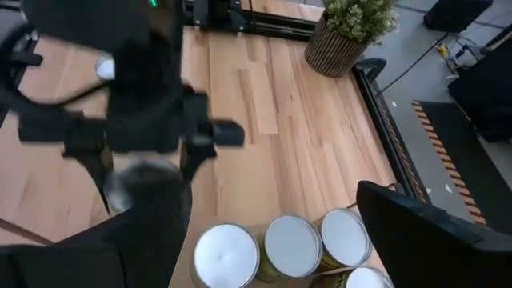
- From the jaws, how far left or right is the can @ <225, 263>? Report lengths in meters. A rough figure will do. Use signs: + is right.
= -0.04
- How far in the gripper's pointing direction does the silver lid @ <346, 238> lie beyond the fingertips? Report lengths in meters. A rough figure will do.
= 0.15
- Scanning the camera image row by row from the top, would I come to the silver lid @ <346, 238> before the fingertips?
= no
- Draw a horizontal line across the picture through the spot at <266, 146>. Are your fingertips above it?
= no
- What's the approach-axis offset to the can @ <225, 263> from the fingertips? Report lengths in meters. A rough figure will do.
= 0.11
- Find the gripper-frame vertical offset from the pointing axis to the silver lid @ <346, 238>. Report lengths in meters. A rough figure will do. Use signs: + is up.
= -0.16
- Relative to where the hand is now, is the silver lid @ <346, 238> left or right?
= right
